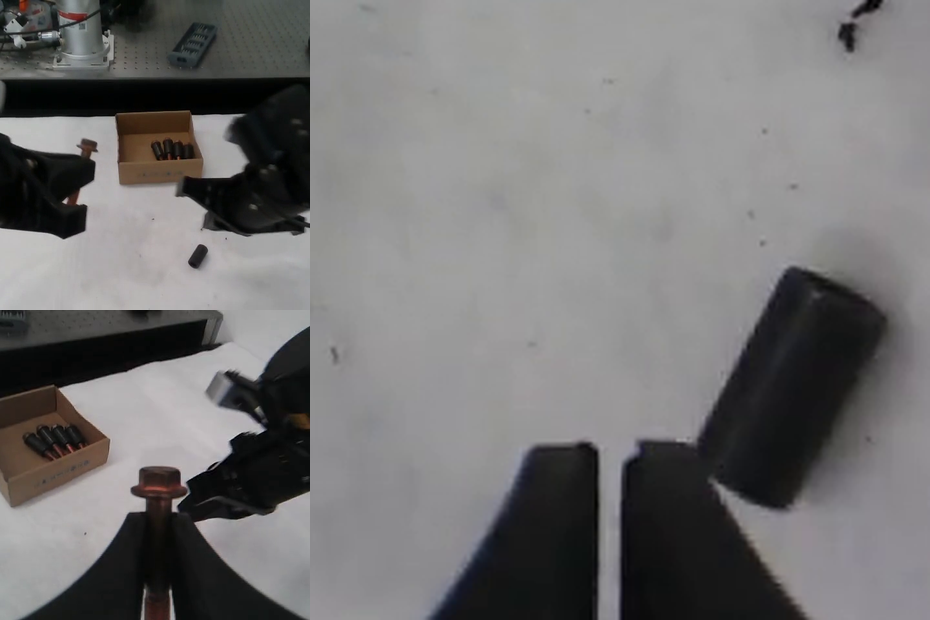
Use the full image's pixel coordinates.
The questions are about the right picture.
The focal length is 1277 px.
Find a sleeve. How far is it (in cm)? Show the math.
Position in the image: (795, 386)
Edges: (737, 489), (844, 285)
Size in the image = √((844 − 737)² + (489 − 285)²) = 230 px
True size ≈ 3.5 cm
Depth = focal length × true size ÷ size in the image = 1277 × 3.5 ÷ 230 = 19.4 cm
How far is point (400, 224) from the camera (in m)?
0.23
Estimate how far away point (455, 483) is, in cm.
22.7
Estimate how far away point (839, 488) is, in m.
0.20
